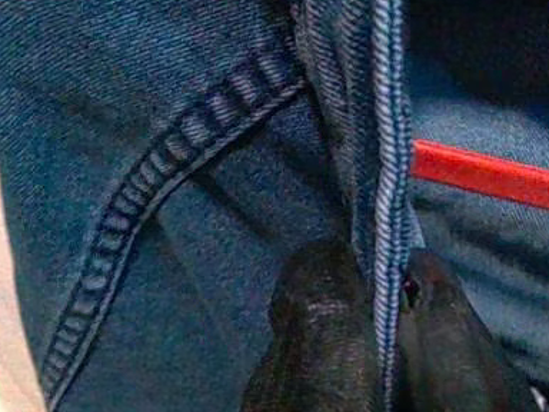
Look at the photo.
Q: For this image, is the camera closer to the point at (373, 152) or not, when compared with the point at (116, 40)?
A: Yes.
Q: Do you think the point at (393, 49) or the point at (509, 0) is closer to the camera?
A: point at (393, 49)
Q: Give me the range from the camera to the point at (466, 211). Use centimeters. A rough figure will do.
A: 12
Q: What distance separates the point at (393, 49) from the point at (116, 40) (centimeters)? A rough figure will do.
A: 6
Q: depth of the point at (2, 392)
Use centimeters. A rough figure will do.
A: 62
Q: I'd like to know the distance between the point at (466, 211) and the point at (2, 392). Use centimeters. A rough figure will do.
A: 62
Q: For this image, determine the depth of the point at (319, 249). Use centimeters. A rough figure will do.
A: 9
